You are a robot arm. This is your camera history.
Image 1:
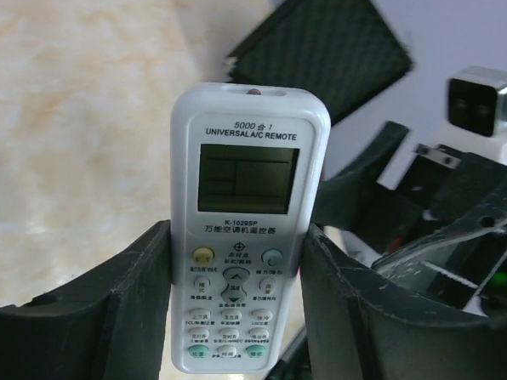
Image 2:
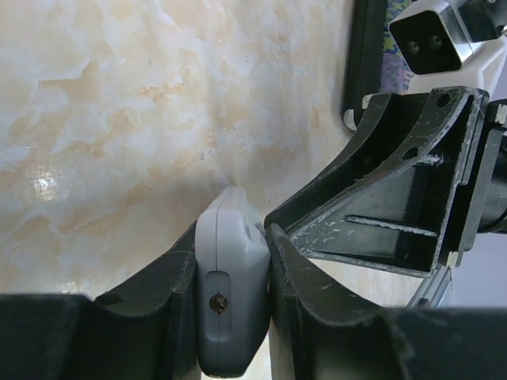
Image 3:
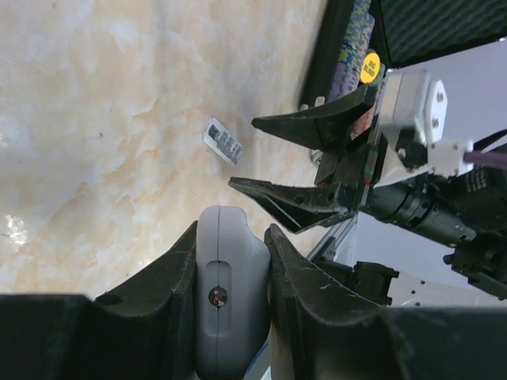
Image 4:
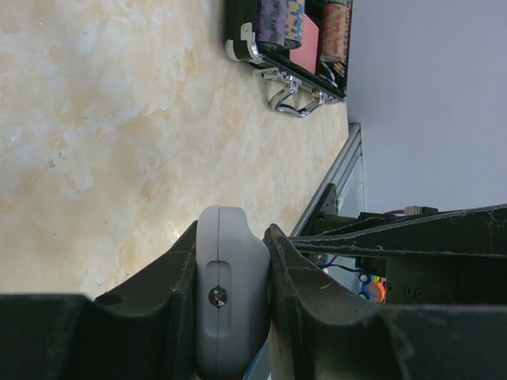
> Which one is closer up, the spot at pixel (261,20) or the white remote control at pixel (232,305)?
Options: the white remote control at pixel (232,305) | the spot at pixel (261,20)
the white remote control at pixel (232,305)
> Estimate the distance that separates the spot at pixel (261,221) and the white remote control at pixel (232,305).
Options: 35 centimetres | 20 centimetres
35 centimetres
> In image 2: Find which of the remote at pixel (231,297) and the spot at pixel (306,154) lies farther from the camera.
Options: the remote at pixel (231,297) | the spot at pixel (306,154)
the spot at pixel (306,154)
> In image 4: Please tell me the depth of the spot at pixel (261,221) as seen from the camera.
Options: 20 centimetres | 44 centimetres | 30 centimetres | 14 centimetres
44 centimetres
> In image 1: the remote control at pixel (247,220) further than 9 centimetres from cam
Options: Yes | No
Yes
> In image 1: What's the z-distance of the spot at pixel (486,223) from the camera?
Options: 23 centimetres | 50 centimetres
23 centimetres
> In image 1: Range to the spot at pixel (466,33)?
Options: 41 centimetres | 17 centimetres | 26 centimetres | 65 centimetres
65 centimetres
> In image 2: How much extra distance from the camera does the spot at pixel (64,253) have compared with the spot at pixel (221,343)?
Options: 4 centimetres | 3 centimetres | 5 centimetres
5 centimetres
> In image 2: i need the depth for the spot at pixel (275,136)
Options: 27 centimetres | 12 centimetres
27 centimetres
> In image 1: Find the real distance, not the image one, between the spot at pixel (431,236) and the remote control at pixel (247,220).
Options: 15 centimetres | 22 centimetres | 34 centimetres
15 centimetres
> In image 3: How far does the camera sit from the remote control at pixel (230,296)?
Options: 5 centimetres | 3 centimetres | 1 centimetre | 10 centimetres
10 centimetres
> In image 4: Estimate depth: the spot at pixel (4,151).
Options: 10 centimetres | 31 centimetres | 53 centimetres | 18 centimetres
18 centimetres
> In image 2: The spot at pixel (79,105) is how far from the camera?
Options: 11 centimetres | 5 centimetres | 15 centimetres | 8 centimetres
15 centimetres
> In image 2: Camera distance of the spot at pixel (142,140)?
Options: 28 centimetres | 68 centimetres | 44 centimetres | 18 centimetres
18 centimetres
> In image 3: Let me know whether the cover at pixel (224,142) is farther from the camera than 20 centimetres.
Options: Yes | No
Yes
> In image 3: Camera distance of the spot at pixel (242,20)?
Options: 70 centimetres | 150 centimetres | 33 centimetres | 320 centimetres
33 centimetres
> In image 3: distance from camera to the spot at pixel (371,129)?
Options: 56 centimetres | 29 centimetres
29 centimetres
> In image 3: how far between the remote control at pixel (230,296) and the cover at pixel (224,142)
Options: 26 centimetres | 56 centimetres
26 centimetres
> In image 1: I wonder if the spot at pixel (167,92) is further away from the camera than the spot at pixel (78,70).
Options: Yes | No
Yes
